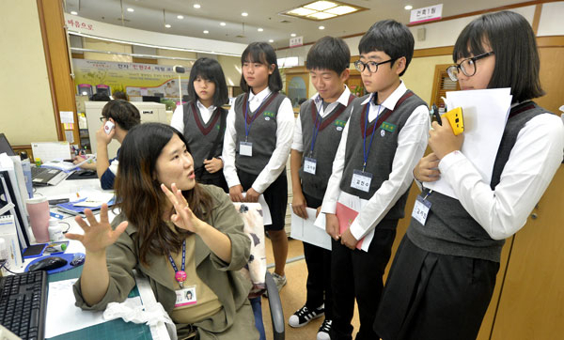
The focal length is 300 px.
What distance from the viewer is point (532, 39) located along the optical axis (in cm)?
83

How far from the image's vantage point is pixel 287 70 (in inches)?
458

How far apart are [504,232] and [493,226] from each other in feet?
0.09

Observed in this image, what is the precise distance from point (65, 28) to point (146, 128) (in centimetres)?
244

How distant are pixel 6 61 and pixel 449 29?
7.59 meters

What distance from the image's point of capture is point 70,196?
6.27ft

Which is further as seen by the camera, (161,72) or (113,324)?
(161,72)

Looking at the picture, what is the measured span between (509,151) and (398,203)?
0.59 m

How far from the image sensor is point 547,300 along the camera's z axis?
141cm

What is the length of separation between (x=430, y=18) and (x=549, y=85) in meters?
1.49

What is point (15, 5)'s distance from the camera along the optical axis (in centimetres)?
249

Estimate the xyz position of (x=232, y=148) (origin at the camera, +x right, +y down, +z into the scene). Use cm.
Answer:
(-34, -15, 209)

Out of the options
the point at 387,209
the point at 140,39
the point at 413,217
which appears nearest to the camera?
the point at 413,217

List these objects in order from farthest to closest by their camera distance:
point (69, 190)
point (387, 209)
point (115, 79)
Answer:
point (115, 79) > point (69, 190) > point (387, 209)

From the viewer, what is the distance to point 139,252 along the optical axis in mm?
1063

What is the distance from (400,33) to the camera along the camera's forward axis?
1.24m

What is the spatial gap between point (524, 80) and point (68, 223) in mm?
1980

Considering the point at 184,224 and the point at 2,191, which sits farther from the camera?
the point at 2,191

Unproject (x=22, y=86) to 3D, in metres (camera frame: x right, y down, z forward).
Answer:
(-2.27, -0.73, 2.63)

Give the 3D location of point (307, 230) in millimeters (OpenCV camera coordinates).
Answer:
(153, 359, 1789)

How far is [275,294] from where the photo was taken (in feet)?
3.75

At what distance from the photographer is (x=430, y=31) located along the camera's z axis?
6.98m
